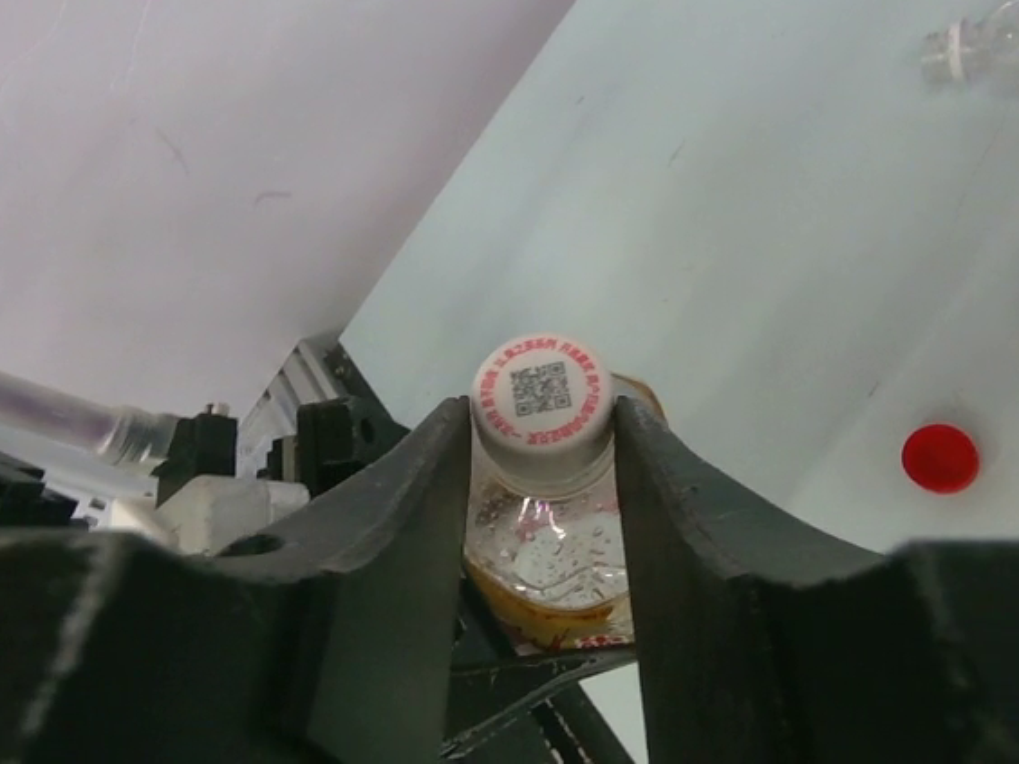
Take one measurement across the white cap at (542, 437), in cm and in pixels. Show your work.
Actual size ≈ 3.5 cm
Opposite edges: (542, 335), (542, 497)
Size in pixels = 497 - 335 = 162 px
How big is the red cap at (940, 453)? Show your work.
Actual size ≈ 3.2 cm
Opposite edges: (940, 425), (940, 492)
Size in pixels = 492 - 425 = 67 px
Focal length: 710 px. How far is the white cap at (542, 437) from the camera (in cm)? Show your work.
Distance from the camera = focal length × actual size / size in pixels = 710 × 3.5 / 162 = 15.3 cm
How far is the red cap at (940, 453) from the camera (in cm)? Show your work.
Distance from the camera = focal length × actual size / size in pixels = 710 × 3.2 / 67 = 33.9 cm
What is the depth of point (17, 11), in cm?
52.3
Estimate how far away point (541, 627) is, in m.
0.194
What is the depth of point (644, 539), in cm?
9.9
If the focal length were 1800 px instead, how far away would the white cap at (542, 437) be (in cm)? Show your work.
Distance from the camera = focal length × actual size / size in pixels = 1800 × 3.5 / 162 = 38.9 cm
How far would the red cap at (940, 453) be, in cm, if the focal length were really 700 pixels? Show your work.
Distance from the camera = focal length × actual size / size in pixels = 700 × 3.2 / 67 = 33.4 cm
